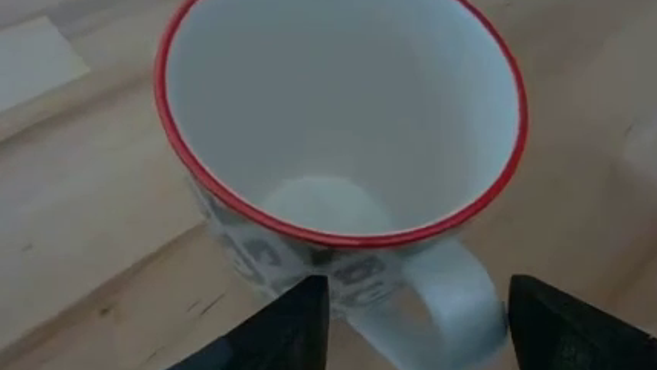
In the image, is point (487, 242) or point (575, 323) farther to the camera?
point (487, 242)

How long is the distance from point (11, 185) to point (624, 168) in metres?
0.280

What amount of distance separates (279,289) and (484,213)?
126 mm

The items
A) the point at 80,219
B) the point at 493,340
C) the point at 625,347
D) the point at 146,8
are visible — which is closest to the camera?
the point at 625,347

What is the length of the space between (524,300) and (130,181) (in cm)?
17.4

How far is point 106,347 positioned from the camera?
181 millimetres

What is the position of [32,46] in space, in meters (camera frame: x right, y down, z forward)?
(-0.134, -0.063, 0.245)

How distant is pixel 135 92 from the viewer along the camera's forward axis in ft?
0.779

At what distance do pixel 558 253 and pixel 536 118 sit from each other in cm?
7.6

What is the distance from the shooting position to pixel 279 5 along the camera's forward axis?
0.453 ft

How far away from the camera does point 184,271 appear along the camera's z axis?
0.650 ft

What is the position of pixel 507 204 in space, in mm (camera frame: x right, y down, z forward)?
(85, 9, 227)

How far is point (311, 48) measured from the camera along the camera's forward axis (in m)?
0.150

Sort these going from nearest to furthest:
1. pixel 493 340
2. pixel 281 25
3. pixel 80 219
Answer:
1. pixel 493 340
2. pixel 281 25
3. pixel 80 219

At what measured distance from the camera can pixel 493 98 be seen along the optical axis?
0.125 meters

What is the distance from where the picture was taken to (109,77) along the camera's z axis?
0.789 feet

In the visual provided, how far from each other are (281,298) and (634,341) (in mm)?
59

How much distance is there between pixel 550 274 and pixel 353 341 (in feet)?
0.309

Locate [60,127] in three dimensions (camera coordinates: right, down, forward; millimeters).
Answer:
(-113, -24, 225)

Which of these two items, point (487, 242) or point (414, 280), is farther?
point (487, 242)

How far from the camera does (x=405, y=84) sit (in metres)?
0.150

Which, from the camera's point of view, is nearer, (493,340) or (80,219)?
(493,340)

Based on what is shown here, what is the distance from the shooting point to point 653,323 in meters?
0.202
